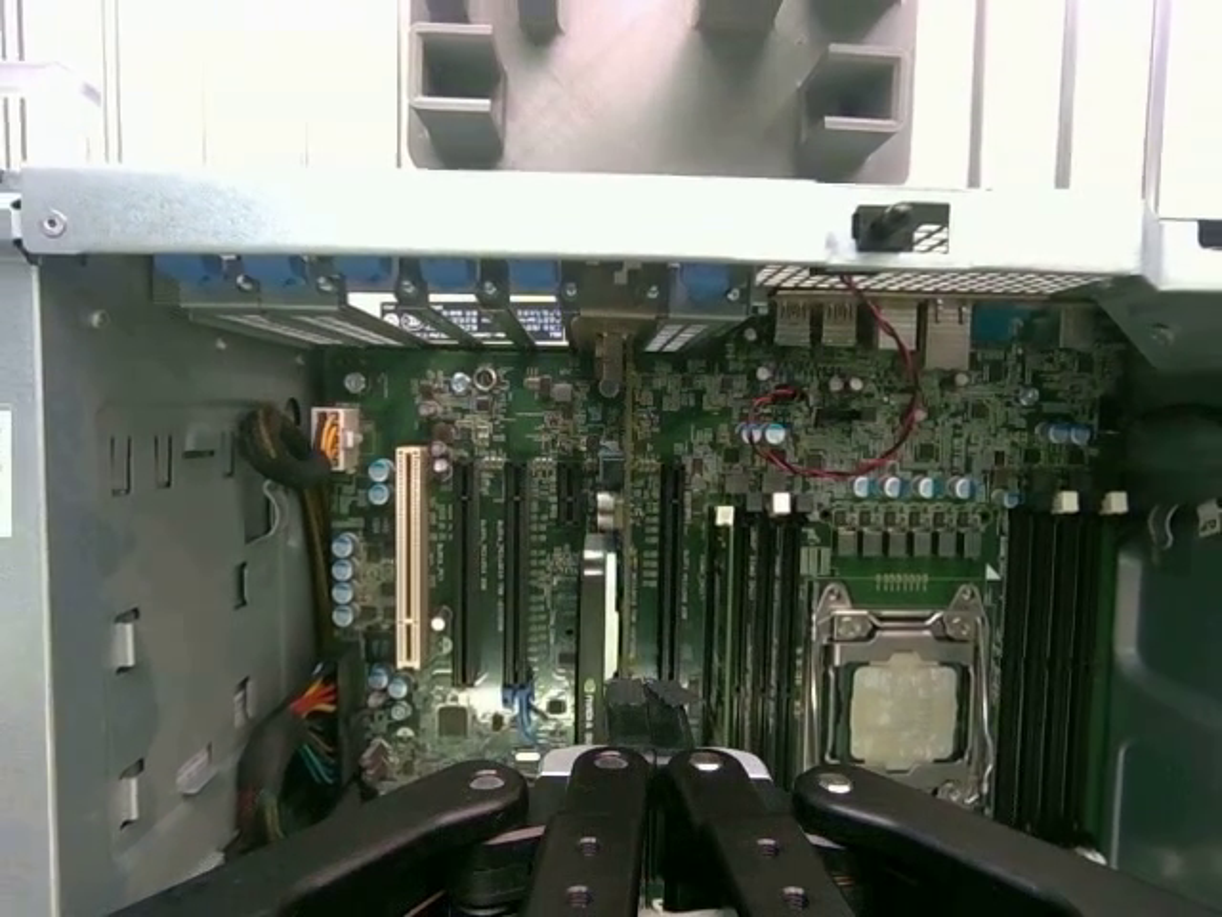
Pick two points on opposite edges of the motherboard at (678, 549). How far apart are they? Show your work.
Real span ≈ 27.1 cm
Endpoints: (333, 545), (1007, 554)
Span in the image = √((1007 - 333)² + (554 - 545)²) = 674 px
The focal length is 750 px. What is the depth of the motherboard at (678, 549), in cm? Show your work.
Distance from the camera = focal length · real span / span in the image = 750 · 27.1 / 674 = 30.2 cm
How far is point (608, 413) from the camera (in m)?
0.300
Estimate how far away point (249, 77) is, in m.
0.303
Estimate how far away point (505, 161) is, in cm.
30.9
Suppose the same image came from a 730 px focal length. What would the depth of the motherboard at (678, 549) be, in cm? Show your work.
Distance from the camera = focal length · real span / span in the image = 730 · 27.1 / 674 = 29.4 cm
